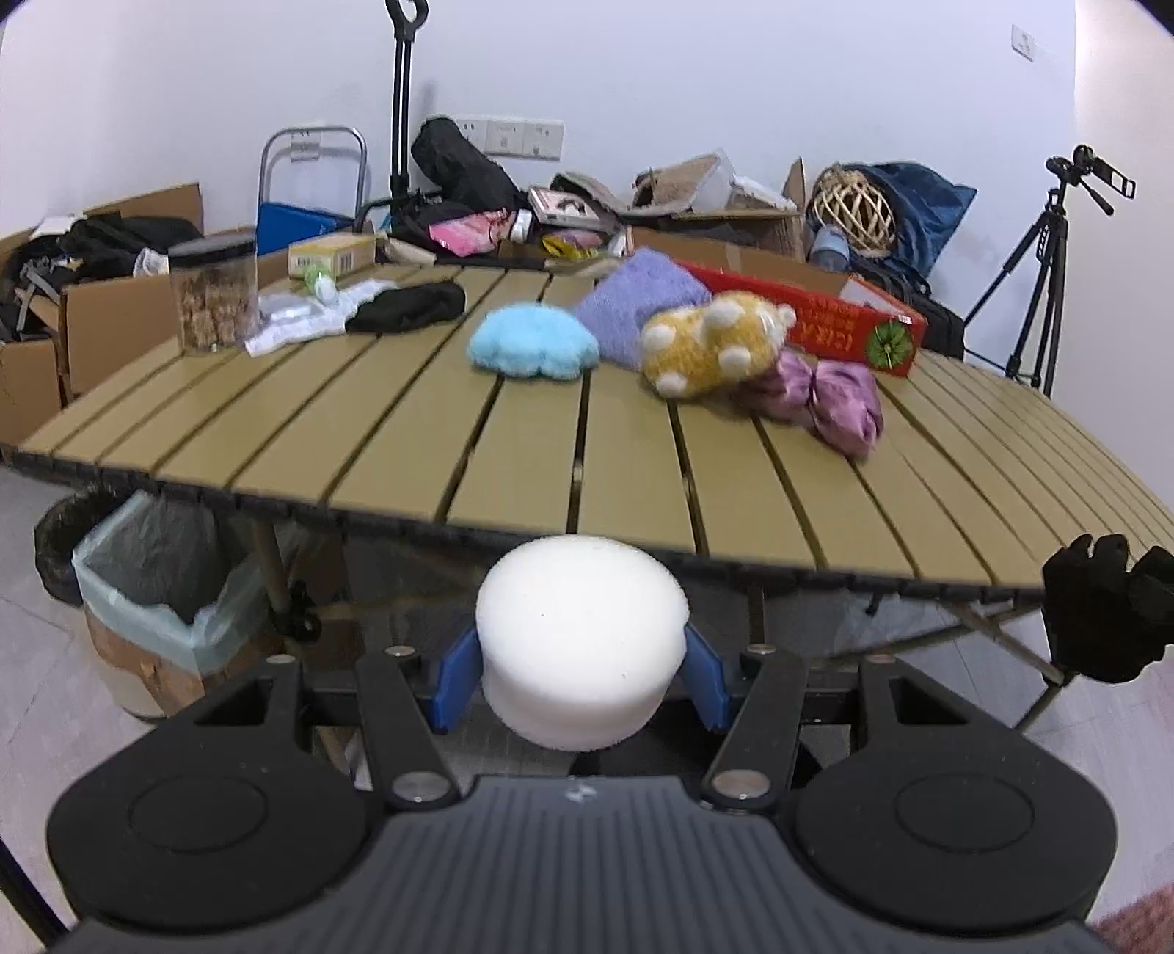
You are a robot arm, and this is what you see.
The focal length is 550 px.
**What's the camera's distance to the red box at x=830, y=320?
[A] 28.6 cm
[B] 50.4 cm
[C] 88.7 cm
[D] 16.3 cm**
B

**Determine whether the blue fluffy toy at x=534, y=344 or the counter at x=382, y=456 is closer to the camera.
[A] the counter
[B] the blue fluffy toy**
A

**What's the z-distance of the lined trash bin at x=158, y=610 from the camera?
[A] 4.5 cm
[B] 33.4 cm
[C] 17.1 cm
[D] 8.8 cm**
B

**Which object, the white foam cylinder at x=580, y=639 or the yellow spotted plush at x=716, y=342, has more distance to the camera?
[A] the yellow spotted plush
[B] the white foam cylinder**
A

